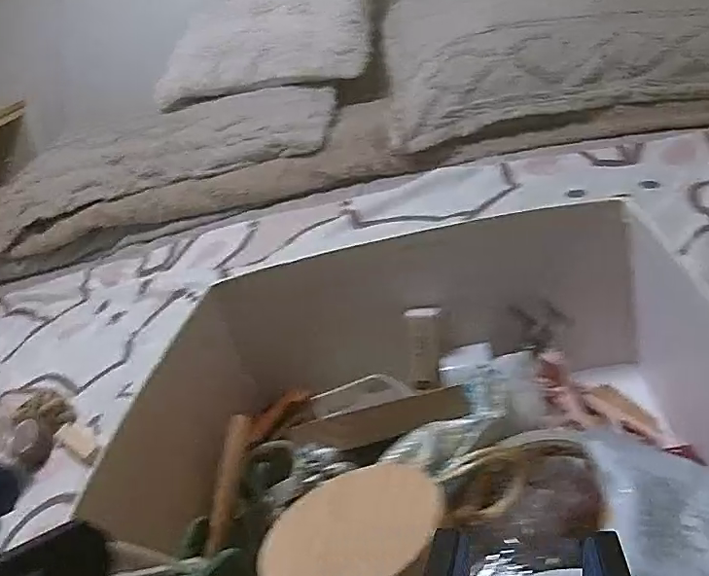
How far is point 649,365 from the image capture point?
0.324 m

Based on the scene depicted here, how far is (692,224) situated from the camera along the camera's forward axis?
19.38 inches

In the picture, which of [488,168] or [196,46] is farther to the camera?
[196,46]

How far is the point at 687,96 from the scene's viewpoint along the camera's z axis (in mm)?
752

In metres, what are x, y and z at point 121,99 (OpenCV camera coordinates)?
(-0.577, -0.456, 1.318)

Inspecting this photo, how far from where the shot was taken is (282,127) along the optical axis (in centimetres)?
91.8

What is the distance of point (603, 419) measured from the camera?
29.6 centimetres

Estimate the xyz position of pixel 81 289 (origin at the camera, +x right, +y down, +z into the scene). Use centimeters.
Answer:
(-40.5, -1.4, 82.1)

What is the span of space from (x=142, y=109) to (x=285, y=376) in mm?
893

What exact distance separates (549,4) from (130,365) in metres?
0.795

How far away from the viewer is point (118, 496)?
235mm

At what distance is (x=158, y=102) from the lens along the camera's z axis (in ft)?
3.393

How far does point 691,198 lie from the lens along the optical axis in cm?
53.8

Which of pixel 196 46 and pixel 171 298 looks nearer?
pixel 171 298

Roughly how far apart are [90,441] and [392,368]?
0.268 metres

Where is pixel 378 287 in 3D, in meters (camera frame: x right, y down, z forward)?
(0.015, 0.000, 0.363)

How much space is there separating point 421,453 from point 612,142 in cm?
64.8

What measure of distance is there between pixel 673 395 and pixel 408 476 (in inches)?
6.58

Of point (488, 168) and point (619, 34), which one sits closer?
point (488, 168)

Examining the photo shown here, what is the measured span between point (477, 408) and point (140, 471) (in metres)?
0.156

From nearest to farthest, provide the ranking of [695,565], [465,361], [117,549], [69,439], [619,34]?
[695,565] < [117,549] < [465,361] < [69,439] < [619,34]

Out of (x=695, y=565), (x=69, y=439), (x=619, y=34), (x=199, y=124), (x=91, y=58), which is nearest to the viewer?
(x=695, y=565)

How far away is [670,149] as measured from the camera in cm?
66.1
